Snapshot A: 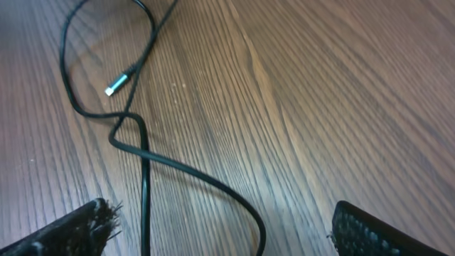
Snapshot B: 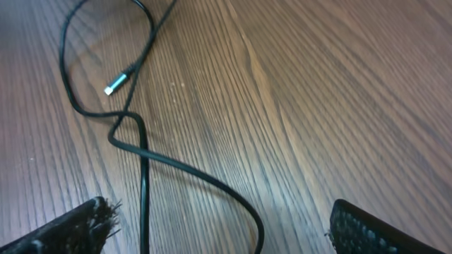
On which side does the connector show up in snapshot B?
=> left
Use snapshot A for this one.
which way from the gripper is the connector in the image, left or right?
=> left
